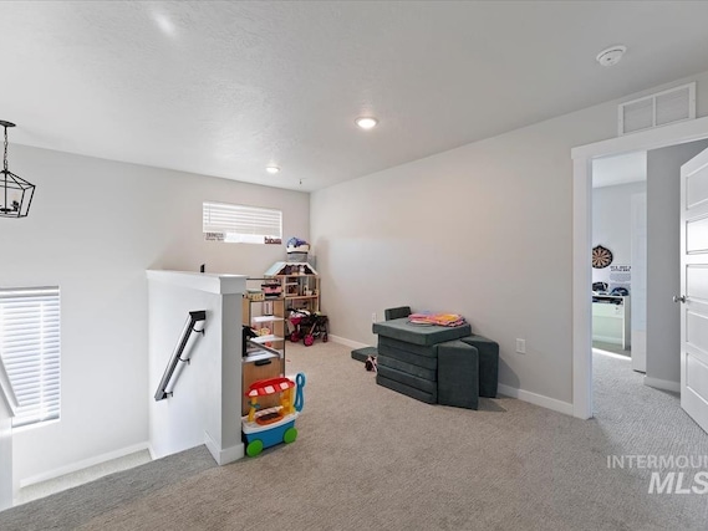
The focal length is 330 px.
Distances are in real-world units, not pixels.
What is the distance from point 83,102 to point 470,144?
3.47 m

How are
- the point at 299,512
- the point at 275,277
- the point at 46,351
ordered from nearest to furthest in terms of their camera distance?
the point at 299,512, the point at 46,351, the point at 275,277

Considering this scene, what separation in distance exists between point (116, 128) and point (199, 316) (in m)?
2.18

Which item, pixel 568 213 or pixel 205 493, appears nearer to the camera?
pixel 205 493

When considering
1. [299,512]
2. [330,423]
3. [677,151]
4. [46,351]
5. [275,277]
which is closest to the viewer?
[299,512]

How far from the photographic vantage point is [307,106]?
2702mm

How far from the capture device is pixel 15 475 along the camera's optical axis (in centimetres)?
361

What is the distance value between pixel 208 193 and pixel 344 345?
9.94 ft

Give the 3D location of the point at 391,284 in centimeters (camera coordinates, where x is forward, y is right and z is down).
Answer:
(448, 51, 25)

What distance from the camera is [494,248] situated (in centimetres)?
329

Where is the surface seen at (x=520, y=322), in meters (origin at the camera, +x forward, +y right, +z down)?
(3.10, 1.58, 0.54)

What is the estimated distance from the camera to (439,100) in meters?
2.58

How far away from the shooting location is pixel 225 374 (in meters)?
2.20

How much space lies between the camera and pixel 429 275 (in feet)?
12.9

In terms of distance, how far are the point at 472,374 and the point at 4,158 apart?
516 cm

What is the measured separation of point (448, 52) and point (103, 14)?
1.87 m

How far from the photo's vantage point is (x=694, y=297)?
2595 mm

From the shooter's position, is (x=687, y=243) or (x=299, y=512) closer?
(x=299, y=512)

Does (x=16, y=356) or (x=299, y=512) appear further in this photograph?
(x=16, y=356)

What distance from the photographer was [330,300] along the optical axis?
5.52 meters

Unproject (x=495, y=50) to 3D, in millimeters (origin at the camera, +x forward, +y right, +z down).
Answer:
(1970, 851, -1286)

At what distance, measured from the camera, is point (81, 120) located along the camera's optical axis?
3.03 meters

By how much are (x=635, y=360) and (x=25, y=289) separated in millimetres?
7027
